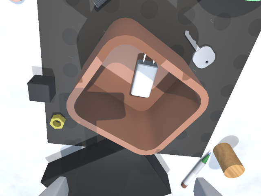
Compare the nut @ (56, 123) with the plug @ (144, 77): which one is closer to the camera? plug
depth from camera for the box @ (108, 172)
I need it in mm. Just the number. 318
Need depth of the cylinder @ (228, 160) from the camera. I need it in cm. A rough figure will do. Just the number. 32
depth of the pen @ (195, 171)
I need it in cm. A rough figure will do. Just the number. 37
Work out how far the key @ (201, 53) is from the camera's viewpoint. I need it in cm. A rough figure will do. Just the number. 26
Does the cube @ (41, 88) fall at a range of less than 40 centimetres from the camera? Yes.
